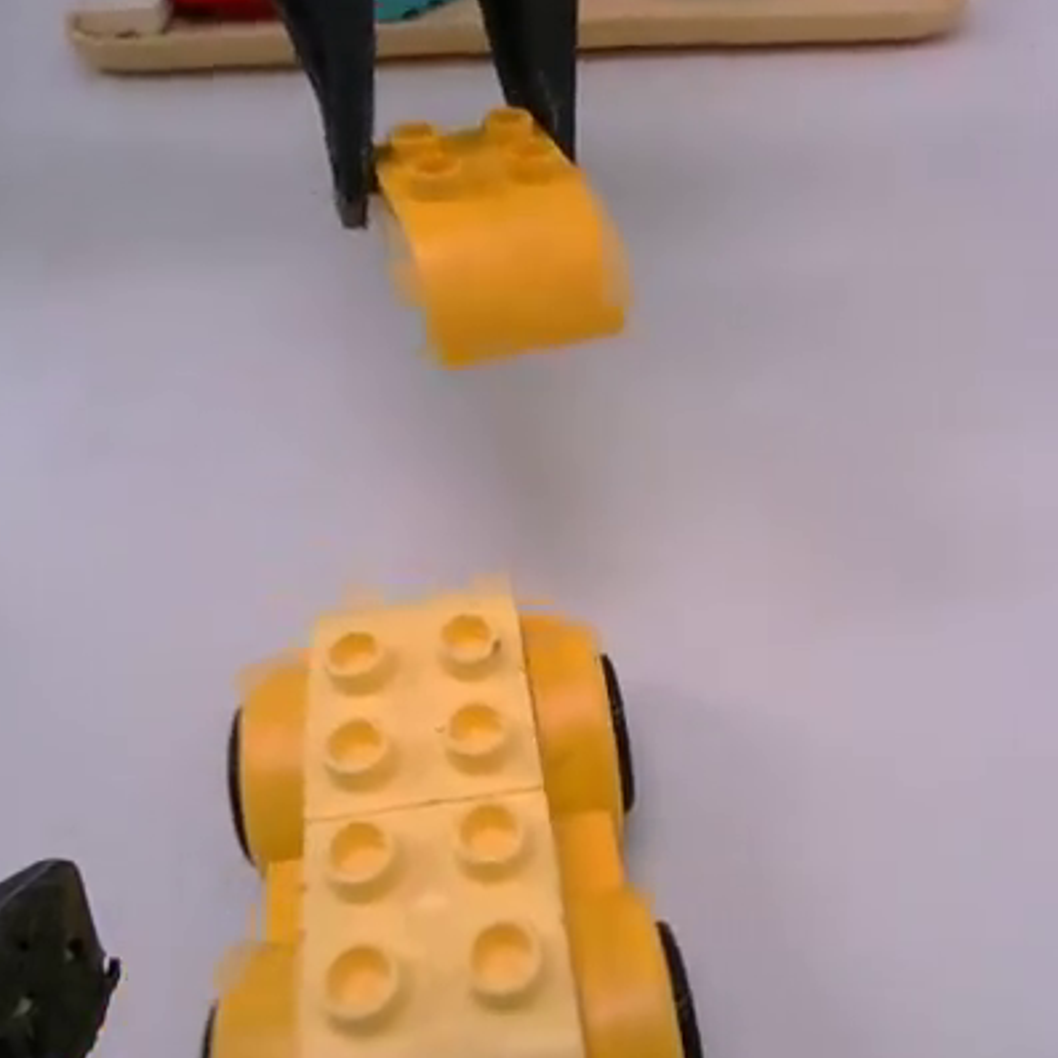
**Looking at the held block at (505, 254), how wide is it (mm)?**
33 millimeters.

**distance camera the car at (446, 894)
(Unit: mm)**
128 millimeters.

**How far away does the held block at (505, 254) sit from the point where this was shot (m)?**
0.17 meters.

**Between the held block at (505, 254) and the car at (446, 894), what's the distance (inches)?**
4 inches.

